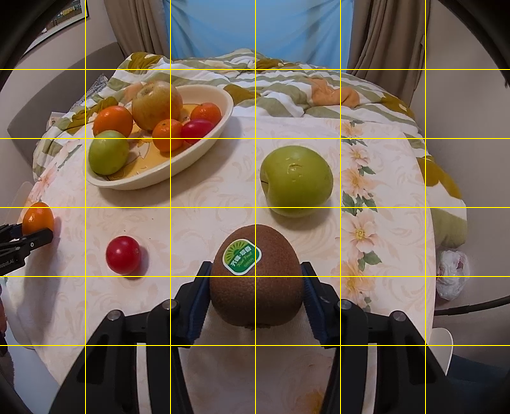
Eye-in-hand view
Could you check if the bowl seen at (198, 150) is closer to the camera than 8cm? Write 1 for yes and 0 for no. 0
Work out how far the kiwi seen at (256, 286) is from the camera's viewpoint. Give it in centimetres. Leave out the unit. 8.7
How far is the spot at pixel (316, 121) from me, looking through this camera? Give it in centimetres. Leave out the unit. 24.3
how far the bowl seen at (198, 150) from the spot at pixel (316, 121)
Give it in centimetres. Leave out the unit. 17.7
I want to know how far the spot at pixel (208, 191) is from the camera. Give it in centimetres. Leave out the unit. 17.3
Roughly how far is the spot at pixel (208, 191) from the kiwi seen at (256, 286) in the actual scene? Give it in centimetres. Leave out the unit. 11.1
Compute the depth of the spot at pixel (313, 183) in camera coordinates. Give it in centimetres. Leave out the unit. 12.3
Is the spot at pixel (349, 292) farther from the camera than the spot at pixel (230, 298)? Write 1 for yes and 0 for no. 1
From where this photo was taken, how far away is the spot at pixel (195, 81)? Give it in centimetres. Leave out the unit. 68.1
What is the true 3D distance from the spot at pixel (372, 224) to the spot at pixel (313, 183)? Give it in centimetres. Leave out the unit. 7.6
